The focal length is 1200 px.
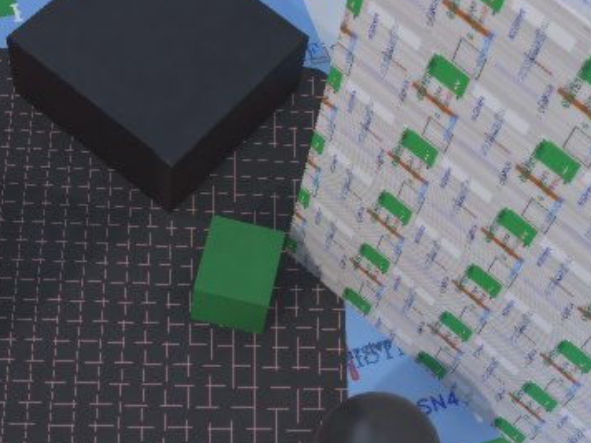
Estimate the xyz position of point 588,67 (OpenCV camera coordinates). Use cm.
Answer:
(10.1, -5.3, 41.8)

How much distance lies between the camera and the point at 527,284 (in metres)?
0.535

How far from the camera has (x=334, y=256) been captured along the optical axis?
0.650m

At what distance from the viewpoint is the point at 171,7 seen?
2.273 ft

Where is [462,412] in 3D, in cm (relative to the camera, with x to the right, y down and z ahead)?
(9.2, 10.5, 65.7)

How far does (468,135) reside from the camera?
49.2cm

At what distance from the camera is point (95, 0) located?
68.8 centimetres

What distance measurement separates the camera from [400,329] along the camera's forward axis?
0.652 meters

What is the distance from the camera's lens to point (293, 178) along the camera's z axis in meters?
0.713

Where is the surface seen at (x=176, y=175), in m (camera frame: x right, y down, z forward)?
(-0.064, -0.025, 0.659)

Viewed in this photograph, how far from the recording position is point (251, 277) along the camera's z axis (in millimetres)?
637

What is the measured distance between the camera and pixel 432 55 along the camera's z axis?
0.475 meters
